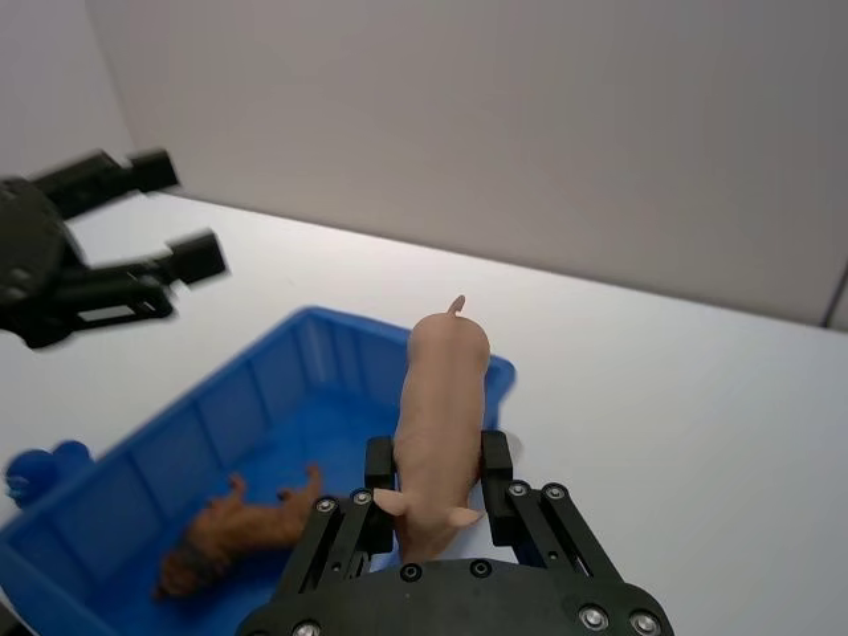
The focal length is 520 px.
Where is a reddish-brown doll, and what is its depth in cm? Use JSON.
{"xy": [240, 533], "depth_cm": 28.5}
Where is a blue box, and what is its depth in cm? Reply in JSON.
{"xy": [171, 436], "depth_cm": 31.2}
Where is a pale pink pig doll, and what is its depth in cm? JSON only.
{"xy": [440, 411], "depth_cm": 15.8}
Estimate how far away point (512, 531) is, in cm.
14.1
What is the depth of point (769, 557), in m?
0.29
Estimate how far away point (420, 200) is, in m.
0.61
